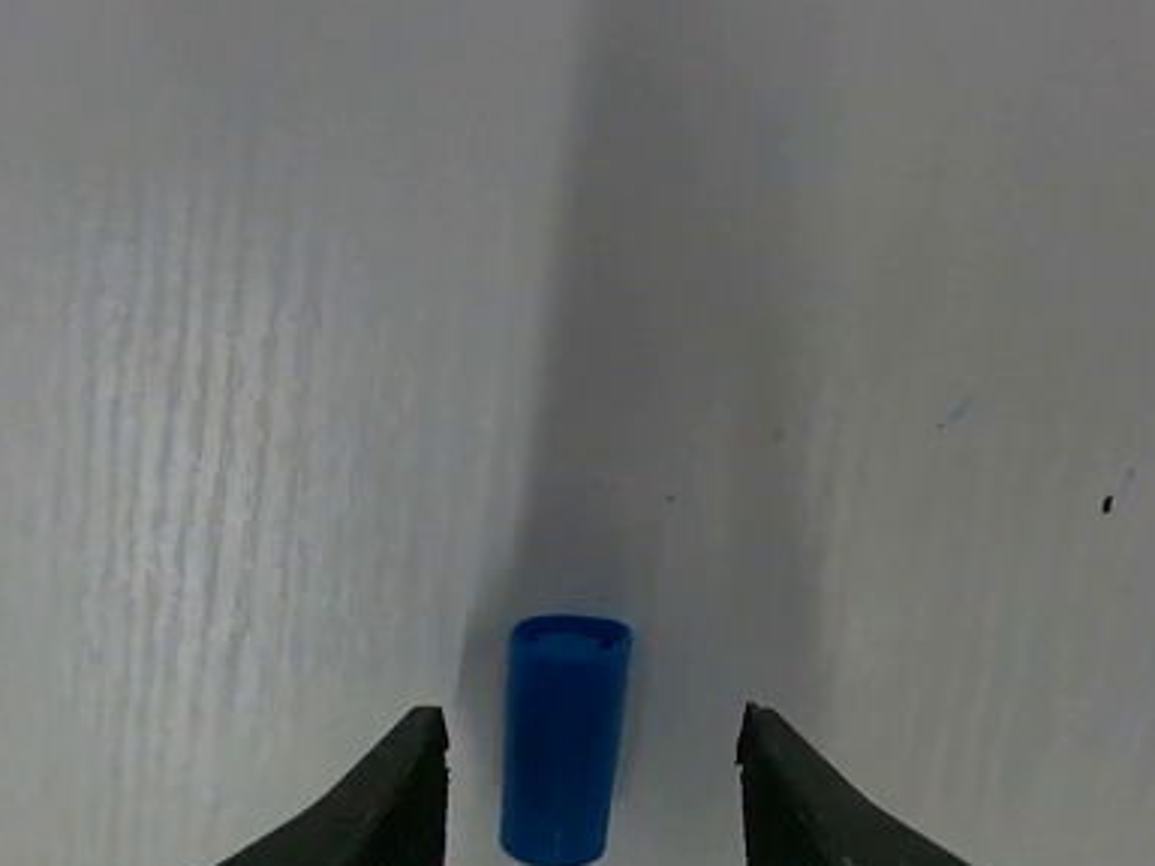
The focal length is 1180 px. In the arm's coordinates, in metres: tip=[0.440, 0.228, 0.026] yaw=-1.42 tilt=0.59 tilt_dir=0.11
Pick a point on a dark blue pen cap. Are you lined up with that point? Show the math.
Dark blue pen cap: pixel (566, 657)
Spot straight below the gripper: (589, 726)
Gap right in the picture ≈ -0.004 m
Gap up in the picture ≈ 0.010 m
Picture right, in the arm's axes = (cos(yaw), sin(yaw)) = (cos(-1.42), sin(-1.42)) = (0.150, -0.989)
Picture up, in the arm's axes = (-sin(yaw), cos(yaw)) = (0.989, 0.150)
Move = gap right * picture right + gap up * picture up = -0.004 * (0.150, -0.989) + 0.010 * (0.989, 0.150) = (0.009, 0.005) m
Target = tip + move = (0.440, 0.228) + (0.009, 0.005) = (0.449, 0.233) m
Length of the move = sqrt(0.009^2 + 0.005^2) = 0.010 m
Lined up (within 0.02 m)? 0.010 < 0.02, so yes
